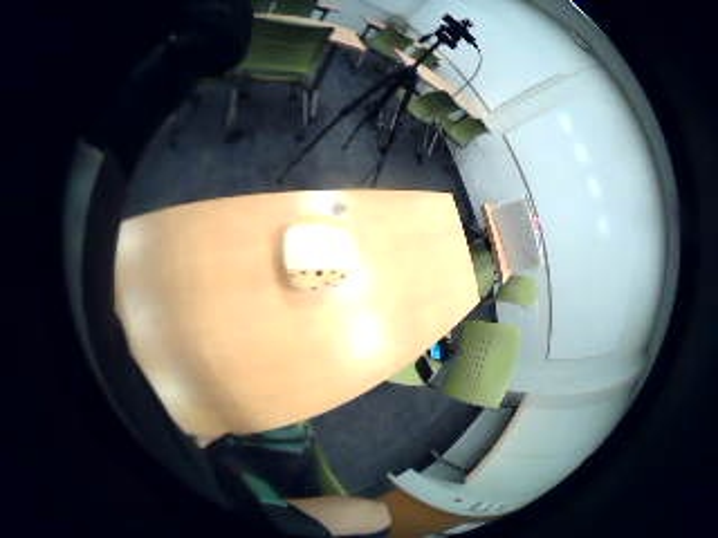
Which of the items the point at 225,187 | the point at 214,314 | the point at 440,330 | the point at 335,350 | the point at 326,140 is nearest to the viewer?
the point at 214,314

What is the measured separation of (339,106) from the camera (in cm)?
123.8

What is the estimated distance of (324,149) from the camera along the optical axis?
1.10m

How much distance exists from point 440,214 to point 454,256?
0.15 meters

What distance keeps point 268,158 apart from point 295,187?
0.30 m

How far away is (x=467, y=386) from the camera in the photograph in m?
0.65

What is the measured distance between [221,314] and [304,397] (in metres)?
0.21

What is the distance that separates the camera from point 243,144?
32.41 inches

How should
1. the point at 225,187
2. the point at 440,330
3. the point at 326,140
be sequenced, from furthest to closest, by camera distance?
the point at 326,140, the point at 225,187, the point at 440,330

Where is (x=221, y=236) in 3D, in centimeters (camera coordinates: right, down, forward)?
(-23.2, -3.7, 21.9)

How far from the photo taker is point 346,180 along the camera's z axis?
3.715ft

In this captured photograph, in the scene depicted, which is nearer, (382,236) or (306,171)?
(382,236)

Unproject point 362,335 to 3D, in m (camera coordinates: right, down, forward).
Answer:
(-0.005, 0.154, 0.323)

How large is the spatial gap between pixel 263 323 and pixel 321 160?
46.06 inches

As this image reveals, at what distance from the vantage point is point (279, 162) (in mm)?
930

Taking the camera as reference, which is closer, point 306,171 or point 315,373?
point 315,373

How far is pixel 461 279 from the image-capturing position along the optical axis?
20.55 inches

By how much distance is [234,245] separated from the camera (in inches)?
9.06

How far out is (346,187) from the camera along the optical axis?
1.12 m

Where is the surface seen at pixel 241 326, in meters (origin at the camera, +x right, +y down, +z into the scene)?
(-0.194, 0.106, 0.217)

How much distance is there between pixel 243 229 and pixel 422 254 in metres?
0.41

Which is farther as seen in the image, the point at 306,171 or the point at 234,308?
the point at 306,171

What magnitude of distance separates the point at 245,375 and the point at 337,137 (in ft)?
5.00
